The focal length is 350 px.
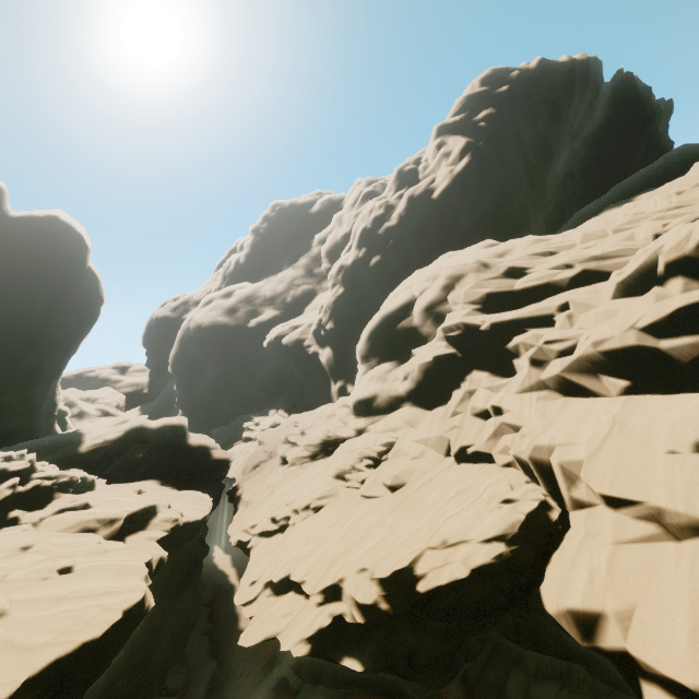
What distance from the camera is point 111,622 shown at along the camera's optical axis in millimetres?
8078

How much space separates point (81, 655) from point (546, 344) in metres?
16.8

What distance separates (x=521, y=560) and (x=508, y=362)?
9.31 metres

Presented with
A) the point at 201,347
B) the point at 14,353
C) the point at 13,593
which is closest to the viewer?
the point at 13,593

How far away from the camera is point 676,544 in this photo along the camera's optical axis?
23.7 ft

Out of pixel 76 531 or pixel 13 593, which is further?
pixel 76 531

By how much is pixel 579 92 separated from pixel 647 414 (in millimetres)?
49436

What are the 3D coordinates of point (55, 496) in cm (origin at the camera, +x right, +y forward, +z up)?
(-1204, 1430, -601)

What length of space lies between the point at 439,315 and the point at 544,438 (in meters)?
12.1

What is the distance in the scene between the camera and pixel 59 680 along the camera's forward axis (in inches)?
273

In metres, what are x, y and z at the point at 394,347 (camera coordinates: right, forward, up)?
(3.37, 26.02, 0.12)

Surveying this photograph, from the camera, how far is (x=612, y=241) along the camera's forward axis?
59.6 ft

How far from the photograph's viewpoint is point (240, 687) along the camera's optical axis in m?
22.4

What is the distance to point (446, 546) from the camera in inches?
384

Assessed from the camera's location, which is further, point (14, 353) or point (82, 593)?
point (14, 353)

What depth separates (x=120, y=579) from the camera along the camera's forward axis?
9.88m

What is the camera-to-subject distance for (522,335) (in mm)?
15688

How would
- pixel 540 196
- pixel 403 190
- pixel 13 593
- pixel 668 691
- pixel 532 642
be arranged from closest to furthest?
pixel 668 691 → pixel 13 593 → pixel 532 642 → pixel 540 196 → pixel 403 190

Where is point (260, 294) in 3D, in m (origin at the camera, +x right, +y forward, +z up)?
(-18.61, 73.06, 11.53)

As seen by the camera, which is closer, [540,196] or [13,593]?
[13,593]

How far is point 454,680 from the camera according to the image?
14930 millimetres

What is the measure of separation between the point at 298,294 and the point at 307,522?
179 feet

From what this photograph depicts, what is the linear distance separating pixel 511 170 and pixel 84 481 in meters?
45.7
